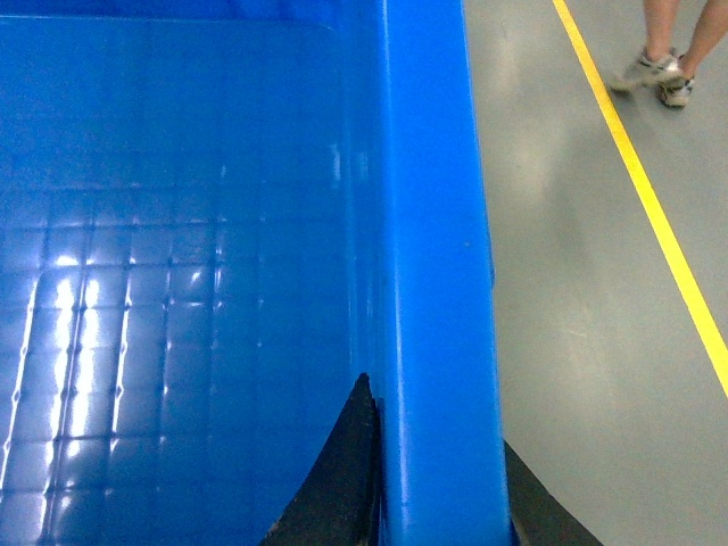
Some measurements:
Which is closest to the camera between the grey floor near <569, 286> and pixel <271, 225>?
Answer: pixel <271, 225>
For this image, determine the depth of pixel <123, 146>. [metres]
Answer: 0.243 m
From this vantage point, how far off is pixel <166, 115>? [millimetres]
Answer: 251 mm
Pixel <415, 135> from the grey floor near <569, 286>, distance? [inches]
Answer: 53.2 in
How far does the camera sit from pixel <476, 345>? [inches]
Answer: 2.7 in
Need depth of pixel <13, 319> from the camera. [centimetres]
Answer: 21.3 cm
